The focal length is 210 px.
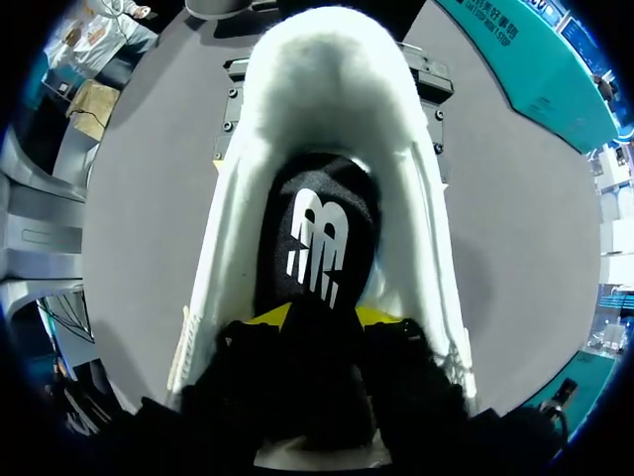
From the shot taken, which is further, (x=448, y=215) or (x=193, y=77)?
(x=193, y=77)

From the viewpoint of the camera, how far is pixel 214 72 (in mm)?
165

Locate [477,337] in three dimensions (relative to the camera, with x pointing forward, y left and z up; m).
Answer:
(0.126, -0.135, -0.094)

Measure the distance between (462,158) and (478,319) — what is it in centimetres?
13.8

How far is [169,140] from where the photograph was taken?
15.8 cm

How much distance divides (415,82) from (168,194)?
204 mm

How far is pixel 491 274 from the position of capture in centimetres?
13.1

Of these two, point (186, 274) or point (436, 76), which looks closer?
point (436, 76)

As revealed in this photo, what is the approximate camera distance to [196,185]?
15.1cm

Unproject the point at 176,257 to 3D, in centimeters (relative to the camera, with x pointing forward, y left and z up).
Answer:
(14.6, 12.2, -2.4)

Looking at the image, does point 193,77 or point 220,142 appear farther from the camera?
point 193,77

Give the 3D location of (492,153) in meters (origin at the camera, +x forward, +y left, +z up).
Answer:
(0.142, -0.165, 0.073)

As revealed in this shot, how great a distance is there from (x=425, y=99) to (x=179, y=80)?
27.4 centimetres

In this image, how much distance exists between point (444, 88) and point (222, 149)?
0.120 metres

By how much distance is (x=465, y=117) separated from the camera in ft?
0.483

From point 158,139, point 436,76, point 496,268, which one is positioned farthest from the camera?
point 158,139

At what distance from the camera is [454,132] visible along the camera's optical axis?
0.479ft

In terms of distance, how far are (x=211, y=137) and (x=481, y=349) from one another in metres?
0.308

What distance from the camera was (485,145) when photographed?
14.3 centimetres

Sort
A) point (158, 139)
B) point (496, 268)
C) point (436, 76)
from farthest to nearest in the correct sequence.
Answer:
point (158, 139)
point (496, 268)
point (436, 76)

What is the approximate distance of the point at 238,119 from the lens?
0.092m

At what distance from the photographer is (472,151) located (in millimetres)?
143

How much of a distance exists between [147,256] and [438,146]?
24.4cm
